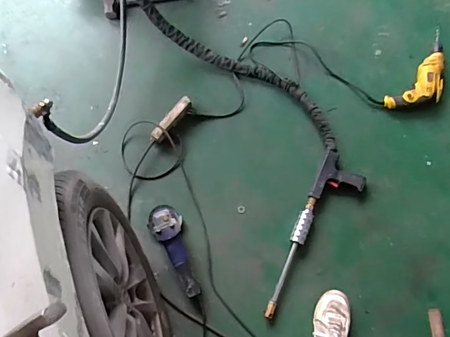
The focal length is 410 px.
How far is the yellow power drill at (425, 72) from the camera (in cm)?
137.4
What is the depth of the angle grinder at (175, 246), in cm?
120.3
